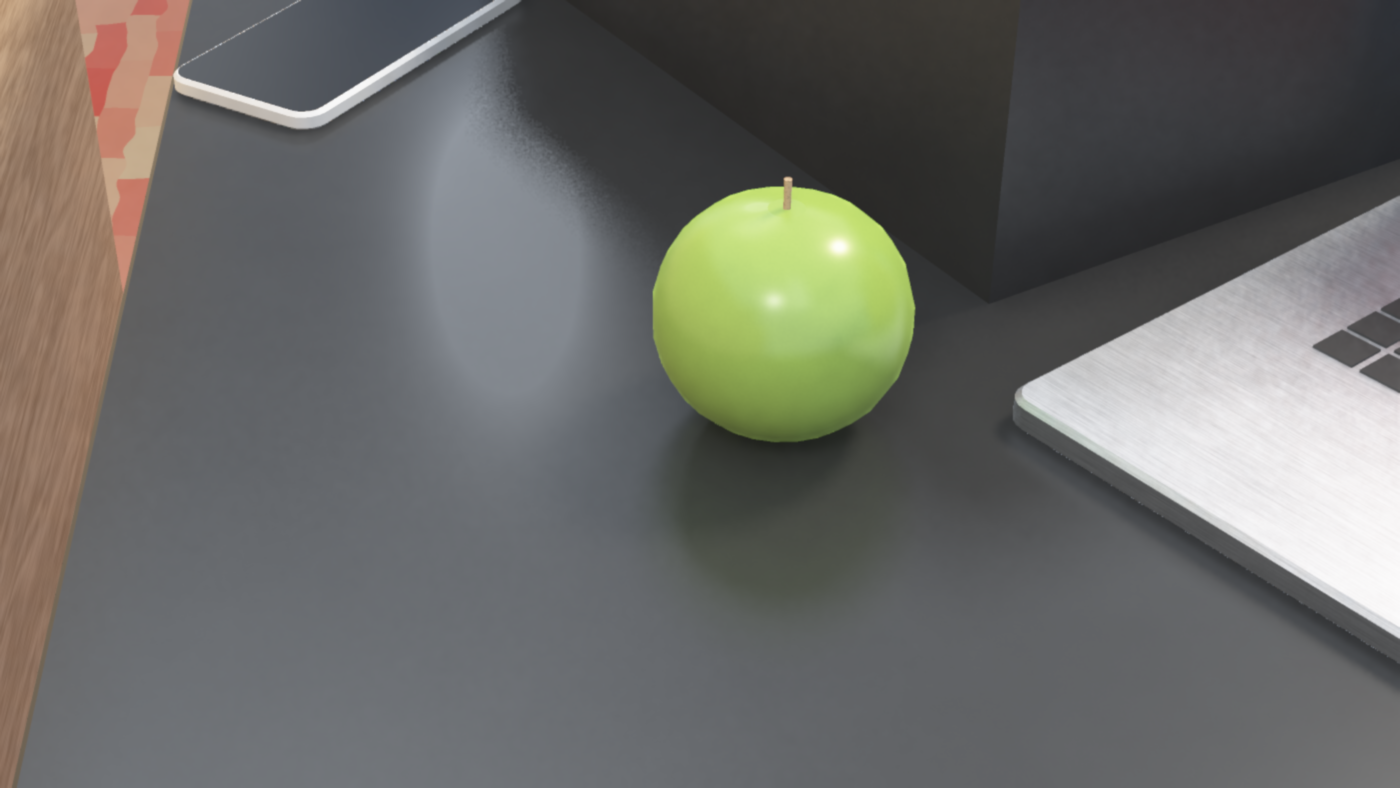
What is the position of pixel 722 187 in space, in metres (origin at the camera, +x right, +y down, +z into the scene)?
(0.009, -0.080, 0.840)

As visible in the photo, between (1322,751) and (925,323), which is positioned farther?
(925,323)

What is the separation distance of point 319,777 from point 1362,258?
425mm

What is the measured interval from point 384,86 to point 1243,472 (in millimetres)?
412

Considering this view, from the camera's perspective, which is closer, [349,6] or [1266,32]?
[1266,32]

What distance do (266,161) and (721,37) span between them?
0.189 metres

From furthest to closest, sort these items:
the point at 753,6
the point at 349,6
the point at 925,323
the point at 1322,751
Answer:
the point at 349,6, the point at 753,6, the point at 925,323, the point at 1322,751

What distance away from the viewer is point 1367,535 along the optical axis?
0.643 m

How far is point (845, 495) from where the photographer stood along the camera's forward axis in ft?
2.220

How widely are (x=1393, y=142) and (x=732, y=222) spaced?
1.085ft

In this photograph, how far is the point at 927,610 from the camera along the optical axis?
631 mm

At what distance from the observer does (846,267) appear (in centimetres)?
65.7

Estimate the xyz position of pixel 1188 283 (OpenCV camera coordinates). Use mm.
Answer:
(178, -40, 785)

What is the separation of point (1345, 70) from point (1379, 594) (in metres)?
0.272

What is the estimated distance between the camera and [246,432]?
700mm

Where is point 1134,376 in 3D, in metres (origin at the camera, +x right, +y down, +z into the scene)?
(0.143, -0.006, 0.712)

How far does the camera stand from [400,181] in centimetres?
84.0

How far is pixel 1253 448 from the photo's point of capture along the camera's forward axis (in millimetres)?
680

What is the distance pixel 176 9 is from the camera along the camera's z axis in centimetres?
254.8

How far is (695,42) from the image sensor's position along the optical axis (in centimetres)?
89.4

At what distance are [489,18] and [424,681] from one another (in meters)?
0.434

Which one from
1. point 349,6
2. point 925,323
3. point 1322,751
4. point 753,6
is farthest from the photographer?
point 349,6

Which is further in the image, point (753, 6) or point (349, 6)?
point (349, 6)
